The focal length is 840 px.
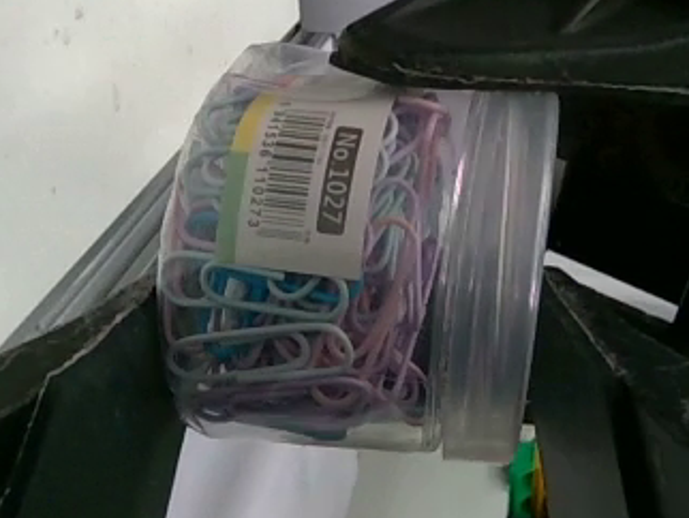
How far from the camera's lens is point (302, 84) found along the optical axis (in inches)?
4.74

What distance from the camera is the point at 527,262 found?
4.39 inches

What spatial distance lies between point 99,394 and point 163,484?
0.022m

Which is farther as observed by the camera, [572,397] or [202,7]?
[202,7]

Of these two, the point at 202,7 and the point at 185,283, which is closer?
the point at 185,283

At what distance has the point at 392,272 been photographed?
10.9 cm

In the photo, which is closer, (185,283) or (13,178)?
(185,283)

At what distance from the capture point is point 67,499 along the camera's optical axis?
78 mm

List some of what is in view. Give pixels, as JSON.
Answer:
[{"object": "clear paperclip jar", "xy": [322, 223]}]

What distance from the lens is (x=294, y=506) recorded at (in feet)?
2.710

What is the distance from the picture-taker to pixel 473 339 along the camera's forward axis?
111 mm

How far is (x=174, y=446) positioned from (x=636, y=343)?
0.060 meters

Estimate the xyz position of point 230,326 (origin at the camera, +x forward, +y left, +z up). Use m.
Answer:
(0.114, 0.015, -0.009)

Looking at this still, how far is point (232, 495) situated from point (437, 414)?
0.568 m

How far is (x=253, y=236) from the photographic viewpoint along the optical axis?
111mm

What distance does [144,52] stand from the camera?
0.447 meters

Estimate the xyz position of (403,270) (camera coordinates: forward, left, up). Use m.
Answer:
(0.109, -0.008, -0.001)

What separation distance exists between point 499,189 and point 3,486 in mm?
72
